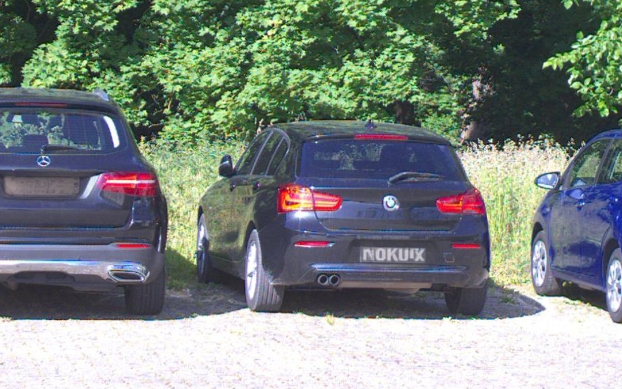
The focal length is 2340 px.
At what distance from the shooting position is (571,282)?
64.4ft

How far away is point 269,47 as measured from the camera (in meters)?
30.0

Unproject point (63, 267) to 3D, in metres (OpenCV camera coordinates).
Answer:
(-1.72, 0.51, 16.19)

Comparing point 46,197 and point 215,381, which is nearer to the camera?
point 215,381

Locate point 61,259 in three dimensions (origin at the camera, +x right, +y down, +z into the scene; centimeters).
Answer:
(-171, 45, 1604)

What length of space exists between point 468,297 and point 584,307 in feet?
4.66

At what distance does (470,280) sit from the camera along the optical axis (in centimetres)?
1680

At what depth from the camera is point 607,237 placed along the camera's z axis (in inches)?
720

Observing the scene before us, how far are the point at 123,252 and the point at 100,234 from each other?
208 millimetres

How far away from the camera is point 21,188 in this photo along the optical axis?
15.7m

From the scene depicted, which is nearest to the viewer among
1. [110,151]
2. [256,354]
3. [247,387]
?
[247,387]

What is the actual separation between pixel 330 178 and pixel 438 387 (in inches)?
144

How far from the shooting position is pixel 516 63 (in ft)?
121

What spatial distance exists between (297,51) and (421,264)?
13.0m

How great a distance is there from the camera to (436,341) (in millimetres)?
15820

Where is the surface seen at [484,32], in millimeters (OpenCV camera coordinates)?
(2518, -2339, 33936)

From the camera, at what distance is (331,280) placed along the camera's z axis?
16822 millimetres

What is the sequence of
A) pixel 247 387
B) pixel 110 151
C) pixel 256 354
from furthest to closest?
pixel 110 151 > pixel 256 354 > pixel 247 387

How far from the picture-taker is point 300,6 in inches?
1172

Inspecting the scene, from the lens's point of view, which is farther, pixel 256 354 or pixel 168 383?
pixel 256 354

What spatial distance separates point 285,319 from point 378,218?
0.98m

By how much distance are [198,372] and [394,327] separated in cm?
303
